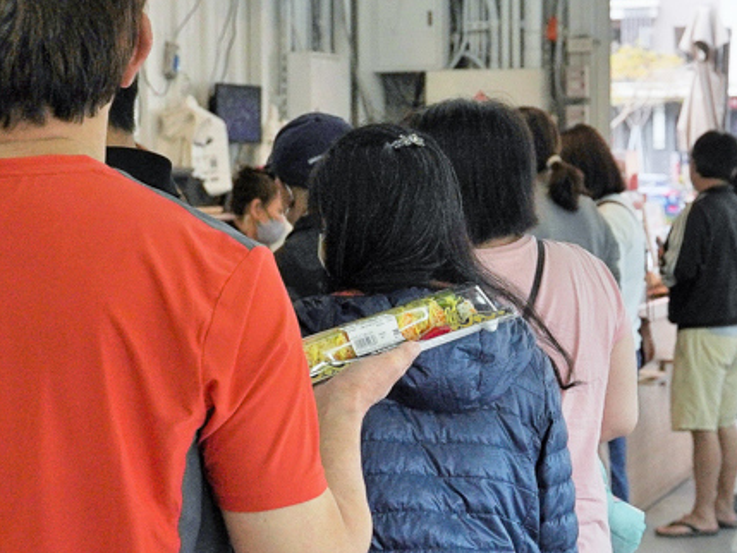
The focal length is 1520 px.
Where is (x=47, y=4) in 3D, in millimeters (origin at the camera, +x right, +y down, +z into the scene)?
(-253, -214, 1181)

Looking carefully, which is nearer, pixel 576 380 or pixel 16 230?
pixel 16 230

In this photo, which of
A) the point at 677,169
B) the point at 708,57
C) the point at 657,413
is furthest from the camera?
the point at 677,169

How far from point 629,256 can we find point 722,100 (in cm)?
664

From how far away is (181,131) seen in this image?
661 cm

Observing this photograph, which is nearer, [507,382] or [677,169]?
[507,382]

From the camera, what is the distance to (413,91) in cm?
883

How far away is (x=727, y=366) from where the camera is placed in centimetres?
582

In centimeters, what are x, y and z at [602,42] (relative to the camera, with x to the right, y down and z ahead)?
(133, -133, 855)

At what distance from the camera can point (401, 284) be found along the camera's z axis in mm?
1810

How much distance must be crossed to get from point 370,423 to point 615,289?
88 centimetres

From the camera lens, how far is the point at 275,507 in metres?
1.25

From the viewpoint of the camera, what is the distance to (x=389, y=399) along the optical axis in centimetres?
179

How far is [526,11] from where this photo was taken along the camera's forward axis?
27.9 feet

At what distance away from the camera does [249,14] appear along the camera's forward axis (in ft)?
24.8

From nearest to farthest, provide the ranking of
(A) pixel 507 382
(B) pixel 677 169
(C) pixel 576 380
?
(A) pixel 507 382
(C) pixel 576 380
(B) pixel 677 169

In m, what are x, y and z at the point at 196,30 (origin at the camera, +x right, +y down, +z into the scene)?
(-0.81, -1.17, 7.12)

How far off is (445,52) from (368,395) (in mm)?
7257

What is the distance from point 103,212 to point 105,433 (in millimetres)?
172

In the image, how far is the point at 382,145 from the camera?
184cm

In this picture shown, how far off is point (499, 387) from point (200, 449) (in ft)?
2.09

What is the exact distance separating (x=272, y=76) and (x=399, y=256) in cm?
614

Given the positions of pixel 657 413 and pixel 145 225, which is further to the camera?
pixel 657 413
